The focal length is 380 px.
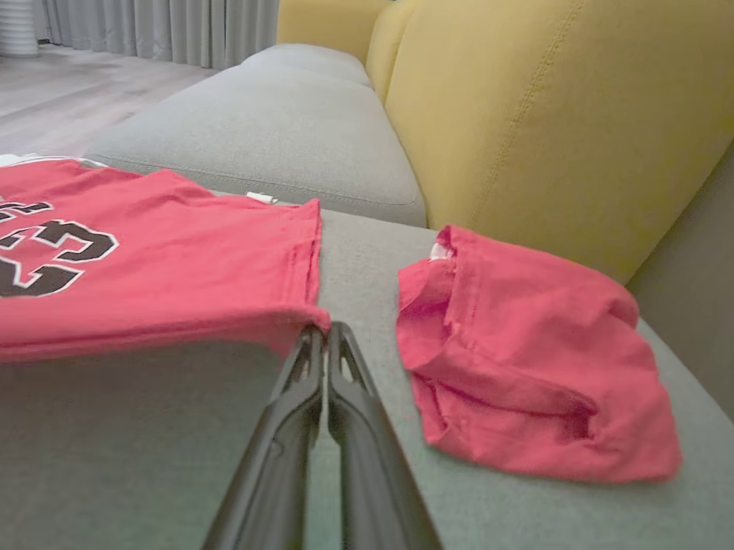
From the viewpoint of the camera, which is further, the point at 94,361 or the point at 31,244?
the point at 31,244

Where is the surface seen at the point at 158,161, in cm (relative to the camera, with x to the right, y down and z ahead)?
(-30.0, -16.5, 52.4)

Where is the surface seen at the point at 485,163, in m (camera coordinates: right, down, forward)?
(0.156, -0.149, 0.540)

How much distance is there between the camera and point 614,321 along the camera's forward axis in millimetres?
263

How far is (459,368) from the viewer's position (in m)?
0.204

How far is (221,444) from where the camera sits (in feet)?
0.527

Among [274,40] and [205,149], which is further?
[274,40]

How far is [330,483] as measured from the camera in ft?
0.521

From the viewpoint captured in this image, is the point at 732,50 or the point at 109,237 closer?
the point at 109,237

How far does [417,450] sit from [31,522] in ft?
0.547

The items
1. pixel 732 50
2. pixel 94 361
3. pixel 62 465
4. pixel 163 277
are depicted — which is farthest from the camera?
pixel 732 50

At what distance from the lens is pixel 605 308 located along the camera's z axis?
26.2cm

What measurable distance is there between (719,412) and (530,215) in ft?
1.038

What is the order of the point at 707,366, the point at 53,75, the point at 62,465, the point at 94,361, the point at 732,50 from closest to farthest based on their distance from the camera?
the point at 62,465 → the point at 94,361 → the point at 732,50 → the point at 707,366 → the point at 53,75

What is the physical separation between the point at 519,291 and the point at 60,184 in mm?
369

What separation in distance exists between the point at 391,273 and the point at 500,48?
1.303 feet

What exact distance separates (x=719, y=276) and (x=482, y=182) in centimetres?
31.9

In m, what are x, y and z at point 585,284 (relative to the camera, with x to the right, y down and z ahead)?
(0.145, 0.007, 0.270)

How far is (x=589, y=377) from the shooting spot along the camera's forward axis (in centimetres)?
22.5

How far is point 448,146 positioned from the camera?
649 mm

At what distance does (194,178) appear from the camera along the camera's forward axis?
0.531 m

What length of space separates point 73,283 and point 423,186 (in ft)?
1.992

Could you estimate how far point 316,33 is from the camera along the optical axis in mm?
2470
